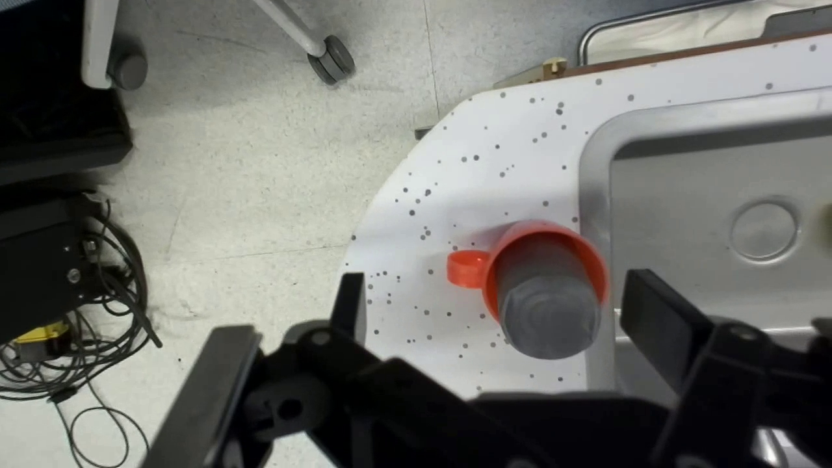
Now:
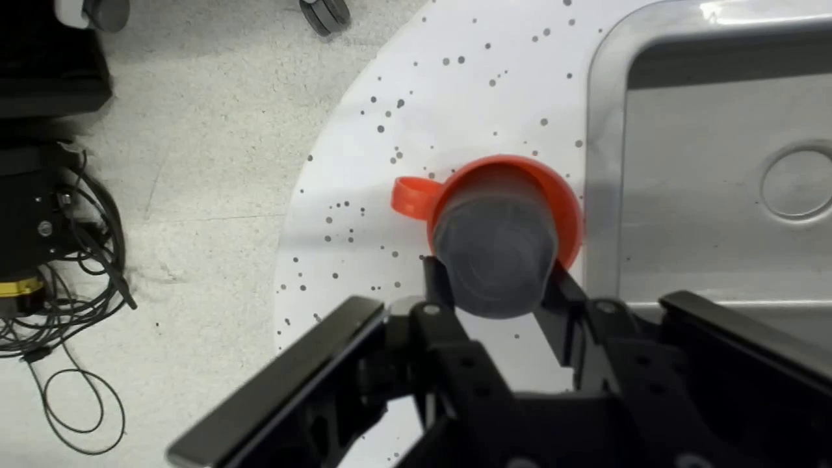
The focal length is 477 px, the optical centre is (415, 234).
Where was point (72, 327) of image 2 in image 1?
[97, 367]
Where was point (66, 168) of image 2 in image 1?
[91, 217]
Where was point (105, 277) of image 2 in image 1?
[129, 317]
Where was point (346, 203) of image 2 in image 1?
[384, 272]
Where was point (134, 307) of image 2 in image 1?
[159, 344]
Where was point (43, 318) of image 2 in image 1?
[69, 359]
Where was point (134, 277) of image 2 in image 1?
[157, 315]
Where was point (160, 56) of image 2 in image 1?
[177, 109]
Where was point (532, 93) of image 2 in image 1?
[534, 182]
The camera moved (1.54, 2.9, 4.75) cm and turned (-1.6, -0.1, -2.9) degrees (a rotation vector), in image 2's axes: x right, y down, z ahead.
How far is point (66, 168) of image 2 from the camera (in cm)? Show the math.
Same point in image 1: (91, 217)
Lens distortion: small
With the camera's turn undone = (91, 217) rotated by (1.6, 0.1, 2.9) degrees = (93, 187)
Disparity in x = 93 - 66 = 27 px
Pixels from centre = 93 - 415 = -322 px
Depth = (focal length × move right - pixels from centre × move ahead) / disparity = (477 × 1.54 - (-322) × 4.75) / 27 = (734.58 - (-1529.5)) / 27 = 2264.08 / 27 = 83.9 cm
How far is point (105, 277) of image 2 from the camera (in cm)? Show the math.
Same point in image 1: (129, 317)
Lens distortion: small
With the camera's turn undone = (129, 317) rotated by (1.6, 0.1, 2.9) degrees = (128, 289)
Disparity in x = 128 - 105 = 23 px
Pixels from centre = 128 - 415 = -287 px
Depth = (focal length × move right - pixels from centre × move ahead) / disparity = (477 × 1.54 - (-287) × 4.75) / 23 = (734.58 - (-1363.25)) / 23 = 2097.83 / 23 = 91.2 cm
